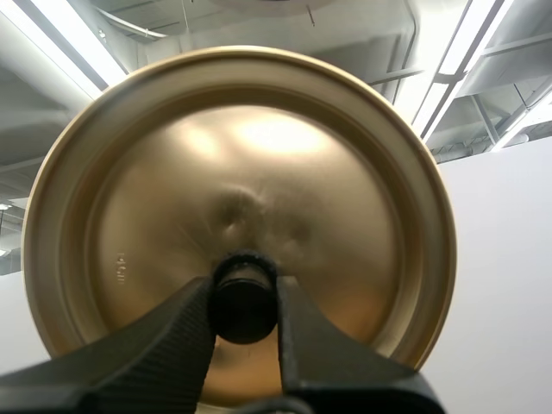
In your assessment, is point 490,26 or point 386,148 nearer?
point 386,148

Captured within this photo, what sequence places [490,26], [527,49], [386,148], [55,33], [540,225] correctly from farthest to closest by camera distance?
[527,49], [490,26], [55,33], [540,225], [386,148]

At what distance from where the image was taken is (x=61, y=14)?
133.7 centimetres

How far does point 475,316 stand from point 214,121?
42.0cm

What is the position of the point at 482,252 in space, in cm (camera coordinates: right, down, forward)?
(26.6, 6.1, 44.1)

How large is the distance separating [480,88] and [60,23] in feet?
9.528

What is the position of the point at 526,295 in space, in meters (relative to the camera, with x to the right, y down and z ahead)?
(0.305, 0.111, 0.414)

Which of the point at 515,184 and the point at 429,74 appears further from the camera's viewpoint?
the point at 429,74

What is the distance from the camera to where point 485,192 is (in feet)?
1.559

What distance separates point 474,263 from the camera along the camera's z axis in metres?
0.437

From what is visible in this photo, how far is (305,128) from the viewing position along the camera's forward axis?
143 millimetres

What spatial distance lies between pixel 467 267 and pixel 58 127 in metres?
2.617

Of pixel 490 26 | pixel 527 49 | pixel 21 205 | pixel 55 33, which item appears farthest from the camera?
pixel 21 205

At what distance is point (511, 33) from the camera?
2.178m

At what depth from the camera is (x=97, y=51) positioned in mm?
1584

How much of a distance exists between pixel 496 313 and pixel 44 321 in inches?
18.25

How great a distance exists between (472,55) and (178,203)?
244.0 cm

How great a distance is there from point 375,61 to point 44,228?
7.966 feet

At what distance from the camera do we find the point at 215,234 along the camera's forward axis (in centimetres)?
14.4

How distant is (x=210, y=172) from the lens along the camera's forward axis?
5.56 inches

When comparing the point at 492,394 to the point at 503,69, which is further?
the point at 503,69

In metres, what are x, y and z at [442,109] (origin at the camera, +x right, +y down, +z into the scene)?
(1.300, -0.792, 2.712)

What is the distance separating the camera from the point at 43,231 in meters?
0.136
